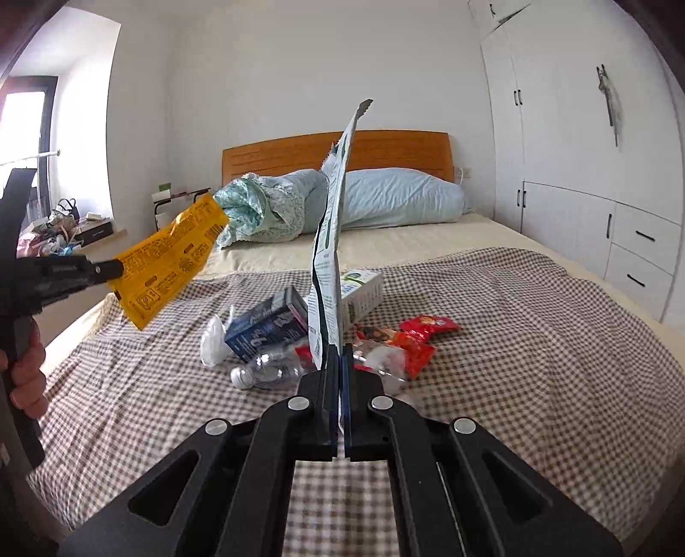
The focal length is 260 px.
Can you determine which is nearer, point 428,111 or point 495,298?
point 495,298

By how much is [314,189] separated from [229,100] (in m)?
1.279

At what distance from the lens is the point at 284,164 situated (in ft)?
5.680

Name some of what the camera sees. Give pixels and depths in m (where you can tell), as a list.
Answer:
- clear bottle (265, 373)
- white carton (361, 289): 0.499 m
- yellow bag (171, 261): 0.260 m
- white plastic bag (212, 342): 0.353 m
- blue box (267, 328): 0.364 m
- checked blanket (535, 364): 0.324 m

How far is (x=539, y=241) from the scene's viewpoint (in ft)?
4.448

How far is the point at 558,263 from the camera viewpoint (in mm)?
608

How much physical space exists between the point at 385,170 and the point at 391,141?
0.543 metres

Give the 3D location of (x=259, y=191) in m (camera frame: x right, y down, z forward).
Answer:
(-0.341, -0.387, 1.023)

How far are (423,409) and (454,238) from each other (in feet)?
2.788

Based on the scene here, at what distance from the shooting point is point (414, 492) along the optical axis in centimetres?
4.3

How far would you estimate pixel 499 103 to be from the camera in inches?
55.73

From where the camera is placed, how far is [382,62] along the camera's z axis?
4.834ft

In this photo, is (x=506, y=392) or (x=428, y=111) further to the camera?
(x=428, y=111)

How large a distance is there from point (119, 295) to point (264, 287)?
50.2 centimetres

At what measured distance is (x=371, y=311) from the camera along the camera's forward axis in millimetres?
539

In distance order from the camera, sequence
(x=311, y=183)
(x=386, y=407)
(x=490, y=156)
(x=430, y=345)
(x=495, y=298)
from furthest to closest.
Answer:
1. (x=490, y=156)
2. (x=311, y=183)
3. (x=495, y=298)
4. (x=430, y=345)
5. (x=386, y=407)

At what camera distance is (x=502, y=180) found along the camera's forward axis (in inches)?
66.76

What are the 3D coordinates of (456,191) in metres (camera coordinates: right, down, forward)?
(0.586, -0.468, 1.188)
